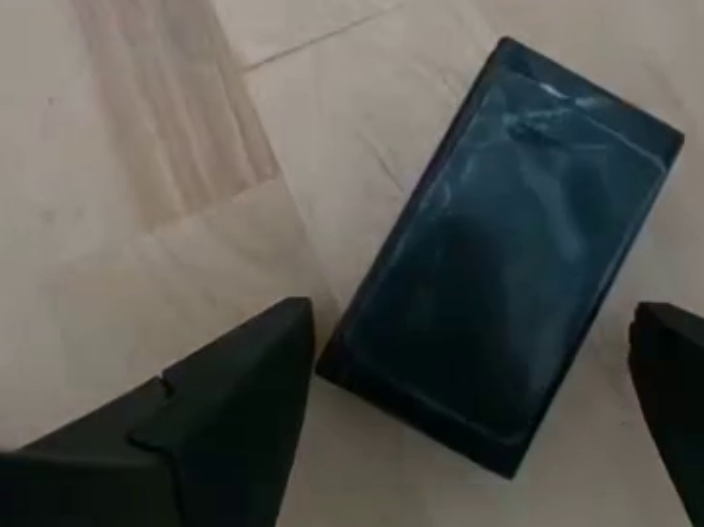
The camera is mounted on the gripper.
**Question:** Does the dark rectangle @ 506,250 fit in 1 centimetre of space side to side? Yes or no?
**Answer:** no

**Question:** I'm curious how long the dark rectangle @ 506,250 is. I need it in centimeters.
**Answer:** around 5.9 centimetres

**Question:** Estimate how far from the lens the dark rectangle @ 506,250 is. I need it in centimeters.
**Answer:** around 9.5 centimetres

